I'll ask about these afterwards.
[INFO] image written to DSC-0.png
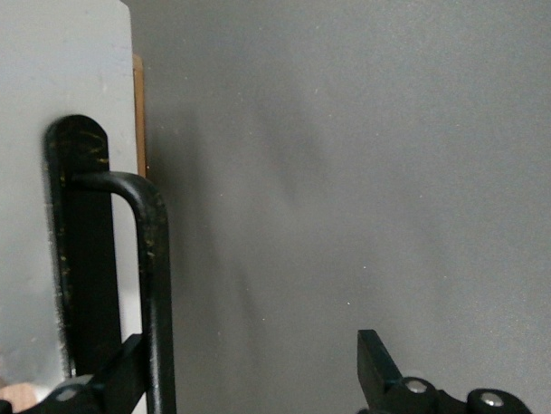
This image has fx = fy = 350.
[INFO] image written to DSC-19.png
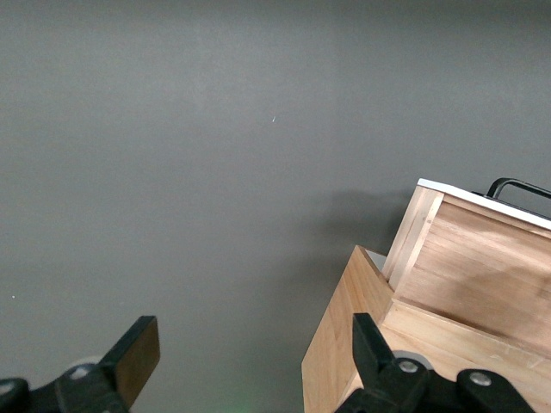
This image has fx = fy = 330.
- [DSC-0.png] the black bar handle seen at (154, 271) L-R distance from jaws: 3.5 centimetres to the left.
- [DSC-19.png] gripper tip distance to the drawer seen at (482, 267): 41.4 centimetres.
